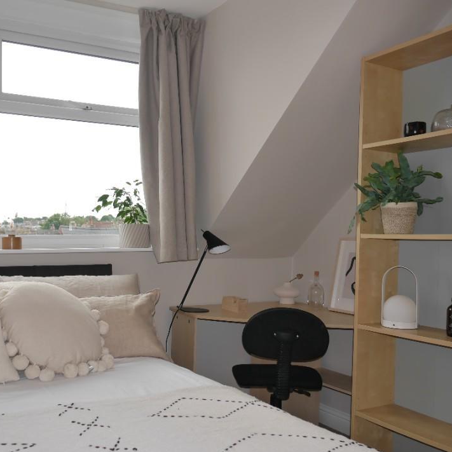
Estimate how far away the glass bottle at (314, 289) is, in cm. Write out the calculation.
Edge pixels: (318, 270), (313, 306)
True span ~ 22.4 cm
Span in the image = sqrt((318 - 313)**2 + (306 - 270)**2) = 36 px
Focal length ~ 530 px
Depth = focal length * true span / span in the image = 530 * 22.4 / 36 = 329.8 cm
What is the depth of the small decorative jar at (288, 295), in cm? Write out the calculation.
Edge pixels: (275, 292), (299, 292)
True span ~ 15.5 cm
Span in the image = 299 - 275 = 24 px
Depth = focal length * true span / span in the image = 530 * 15.5 / 24 = 342.3 cm
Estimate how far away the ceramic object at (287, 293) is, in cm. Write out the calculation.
Edge pixels: (275, 292), (299, 292)
True span ~ 15.5 cm
Span in the image = 299 - 275 = 24 px
Depth = focal length * true span / span in the image = 530 * 15.5 / 24 = 342.3 cm
